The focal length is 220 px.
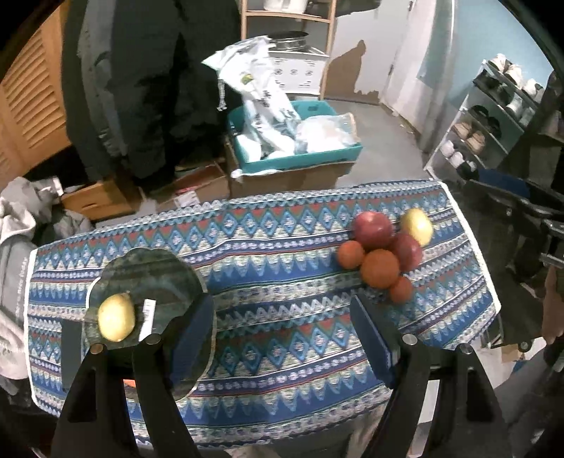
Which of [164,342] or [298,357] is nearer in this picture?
[164,342]

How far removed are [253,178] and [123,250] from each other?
0.35 meters

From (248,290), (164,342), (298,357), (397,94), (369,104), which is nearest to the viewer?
(164,342)

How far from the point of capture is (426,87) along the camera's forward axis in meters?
1.06

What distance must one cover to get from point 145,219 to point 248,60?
0.45m

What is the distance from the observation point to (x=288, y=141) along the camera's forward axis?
553 millimetres

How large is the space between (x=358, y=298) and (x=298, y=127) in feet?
1.81

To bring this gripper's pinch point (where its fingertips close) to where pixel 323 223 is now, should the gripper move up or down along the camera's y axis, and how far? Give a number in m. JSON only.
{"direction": "up", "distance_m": 0.061}

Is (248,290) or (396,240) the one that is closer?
(248,290)

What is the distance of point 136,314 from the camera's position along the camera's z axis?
28.8 centimetres

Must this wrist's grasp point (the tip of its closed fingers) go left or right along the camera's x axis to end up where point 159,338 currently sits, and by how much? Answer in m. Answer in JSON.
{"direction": "left", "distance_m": 0.048}

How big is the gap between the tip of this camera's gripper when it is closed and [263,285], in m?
0.19

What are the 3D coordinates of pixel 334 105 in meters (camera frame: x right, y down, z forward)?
(0.415, -1.018, 1.409)

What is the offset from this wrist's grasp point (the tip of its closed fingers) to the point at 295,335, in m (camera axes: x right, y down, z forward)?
(0.021, 0.106, 0.159)

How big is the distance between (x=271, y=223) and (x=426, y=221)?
0.31 meters

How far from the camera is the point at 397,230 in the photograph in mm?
416

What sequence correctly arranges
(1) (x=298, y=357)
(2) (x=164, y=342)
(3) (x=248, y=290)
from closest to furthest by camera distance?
1. (2) (x=164, y=342)
2. (1) (x=298, y=357)
3. (3) (x=248, y=290)

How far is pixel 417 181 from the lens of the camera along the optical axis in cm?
46.8

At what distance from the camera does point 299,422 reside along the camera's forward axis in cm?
21.0

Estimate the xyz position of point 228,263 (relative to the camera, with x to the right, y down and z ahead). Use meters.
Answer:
(-0.078, 0.039, 0.318)

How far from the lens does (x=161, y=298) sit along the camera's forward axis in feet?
1.00

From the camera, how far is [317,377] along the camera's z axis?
25.9 centimetres

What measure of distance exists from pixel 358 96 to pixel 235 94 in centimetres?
146.2

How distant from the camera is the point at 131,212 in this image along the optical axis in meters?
0.76

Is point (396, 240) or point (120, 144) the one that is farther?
point (120, 144)

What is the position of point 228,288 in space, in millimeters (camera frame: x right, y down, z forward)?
(-75, 74, 304)

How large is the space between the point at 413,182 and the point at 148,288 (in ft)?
2.06
